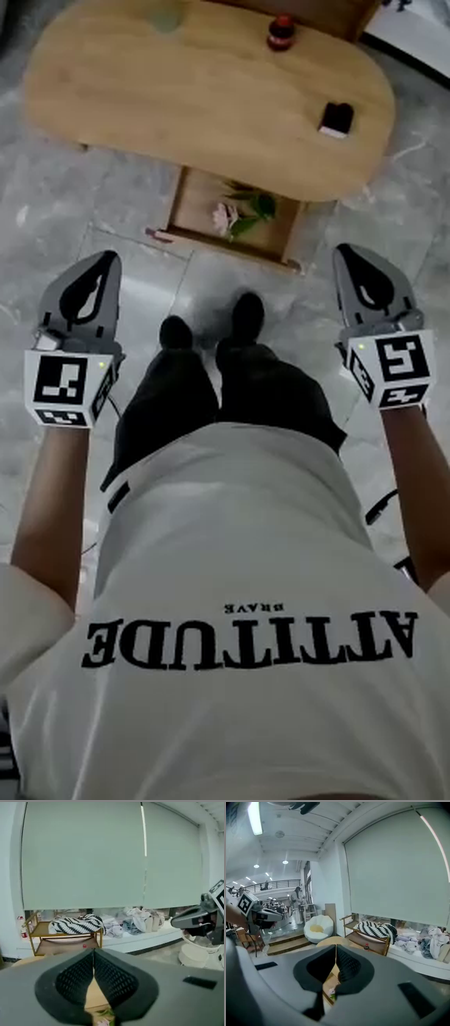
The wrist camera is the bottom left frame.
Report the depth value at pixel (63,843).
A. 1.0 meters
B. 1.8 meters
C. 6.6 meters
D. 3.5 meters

A. 1.0 meters

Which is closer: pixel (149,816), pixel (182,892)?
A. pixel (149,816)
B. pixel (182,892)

A. pixel (149,816)

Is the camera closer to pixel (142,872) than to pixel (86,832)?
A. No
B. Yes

A. No

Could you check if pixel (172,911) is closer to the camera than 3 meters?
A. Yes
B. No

A. Yes

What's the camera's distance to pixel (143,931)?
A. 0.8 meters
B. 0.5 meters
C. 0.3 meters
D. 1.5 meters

D. 1.5 meters

